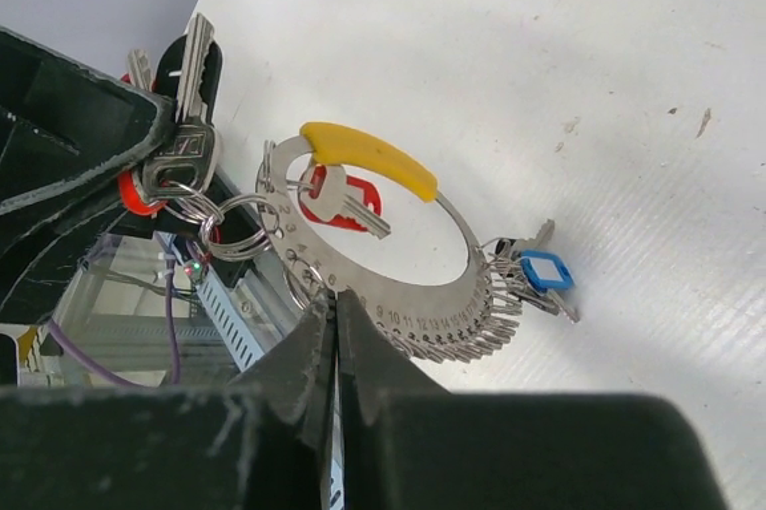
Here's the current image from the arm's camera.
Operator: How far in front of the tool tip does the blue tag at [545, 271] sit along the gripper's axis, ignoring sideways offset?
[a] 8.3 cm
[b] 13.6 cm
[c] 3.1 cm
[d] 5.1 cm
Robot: a
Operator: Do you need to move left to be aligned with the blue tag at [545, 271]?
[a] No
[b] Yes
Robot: a
